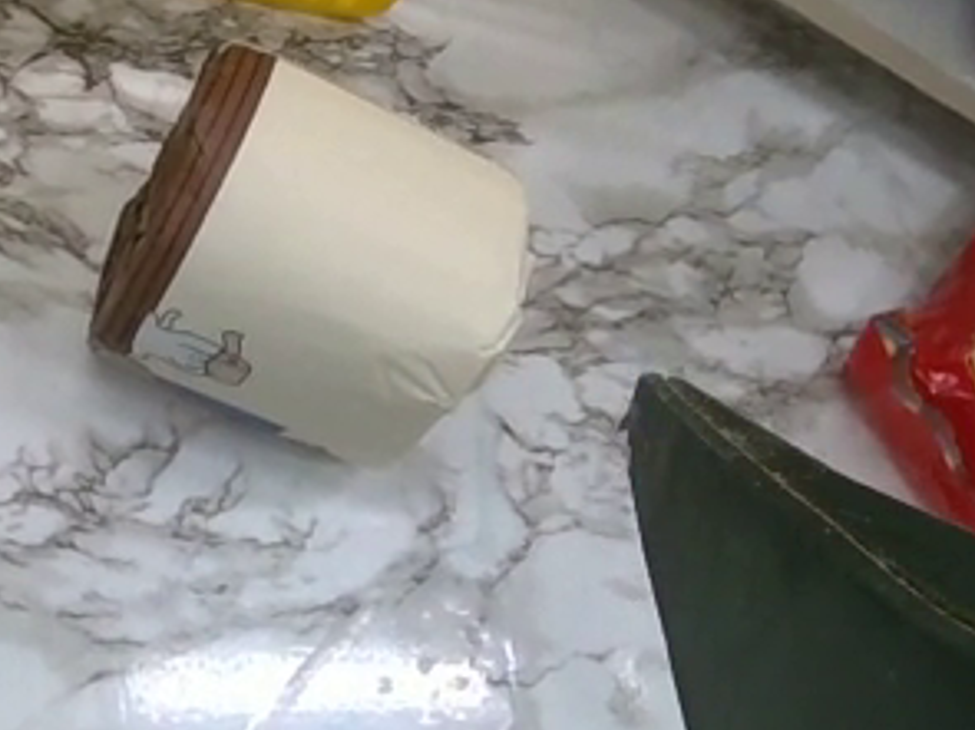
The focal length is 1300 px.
<question>Is the breadth of the cream roll smaller than 30 centimeters?</question>
<answer>Yes.</answer>
<question>Could you tell me how far apart the cream roll at (318, 252) and the table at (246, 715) really are? A rough figure will do.</question>
<answer>Roughly 16 centimeters.</answer>
